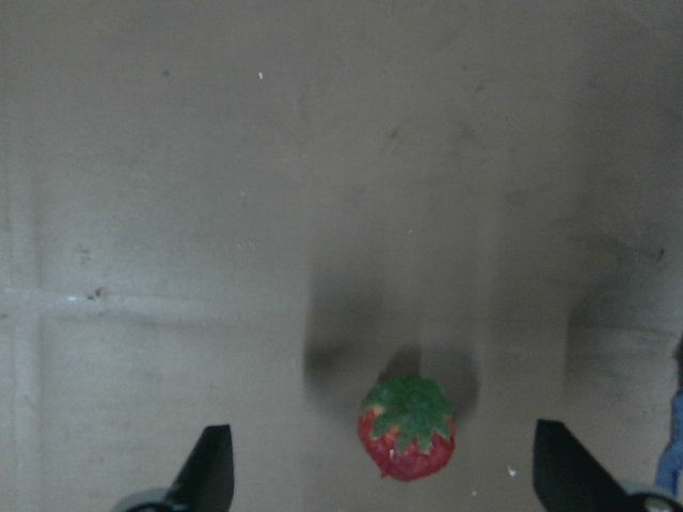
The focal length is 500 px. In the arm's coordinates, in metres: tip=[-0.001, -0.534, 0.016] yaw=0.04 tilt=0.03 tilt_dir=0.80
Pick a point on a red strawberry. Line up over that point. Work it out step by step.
Red strawberry: at (407, 427)
Going straight down, the gripper lands at: (380, 435)
Error right in the image ≈ 0.006 m
Error up in the image ≈ 0.008 m
Image right, in the arm's axes = (cos(yaw), sin(yaw)) = (cos(0.04), sin(0.04)) = (0.999, 0.040)
Image up, in the arm's axes = (-sin(yaw), cos(yaw)) = (-0.040, 0.999)
Move = error right × image right + error up × image up = 0.006 × (0.999, 0.040) + 0.008 × (-0.040, 0.999) = (0.006, 0.008) m
New position = tip + move = (-0.001, -0.534) + (0.006, 0.008) = (0.005, -0.526) m
Length of the move = √(0.006² + 0.008²) = 0.010 m
Lined up already (within 0.02 m)? 0.010 < 0.02, so yes
